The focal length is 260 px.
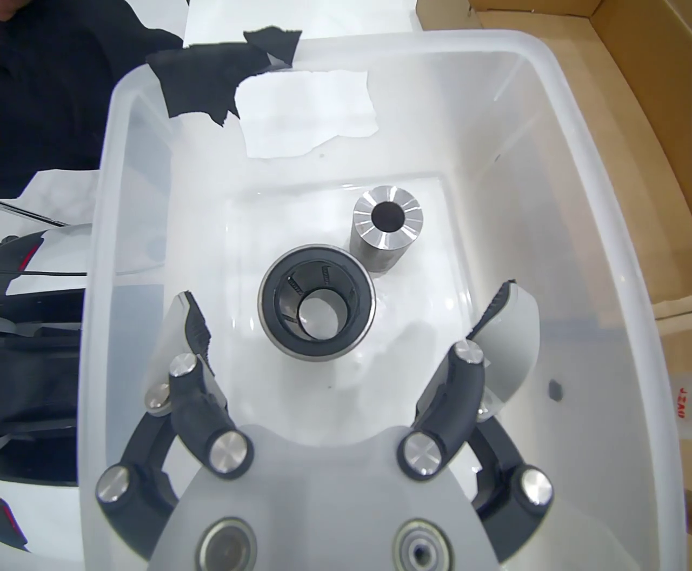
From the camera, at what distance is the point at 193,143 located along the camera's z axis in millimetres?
147

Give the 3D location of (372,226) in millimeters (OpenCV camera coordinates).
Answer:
(19, -26, 138)

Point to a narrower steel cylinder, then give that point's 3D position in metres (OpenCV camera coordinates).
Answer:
(379,253), at (0.024, -0.012, 0.144)

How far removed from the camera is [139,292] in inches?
4.18

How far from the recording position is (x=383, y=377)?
0.17m

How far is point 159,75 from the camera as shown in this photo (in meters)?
0.11

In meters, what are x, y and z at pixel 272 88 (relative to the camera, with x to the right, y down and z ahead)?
(-0.030, -0.090, 0.120)

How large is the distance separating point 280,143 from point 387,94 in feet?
0.22

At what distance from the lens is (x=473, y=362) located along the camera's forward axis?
79 mm

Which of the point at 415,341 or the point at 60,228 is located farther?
the point at 60,228

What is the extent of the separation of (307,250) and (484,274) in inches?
4.82

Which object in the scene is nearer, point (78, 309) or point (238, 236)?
point (238, 236)

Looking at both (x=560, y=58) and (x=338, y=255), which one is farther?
(x=560, y=58)

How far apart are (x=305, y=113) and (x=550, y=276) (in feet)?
0.48

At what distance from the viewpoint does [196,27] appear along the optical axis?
9.75 inches

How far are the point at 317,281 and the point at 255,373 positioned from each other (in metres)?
0.08

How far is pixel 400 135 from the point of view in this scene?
15.9 cm

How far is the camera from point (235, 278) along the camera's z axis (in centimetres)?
18.6
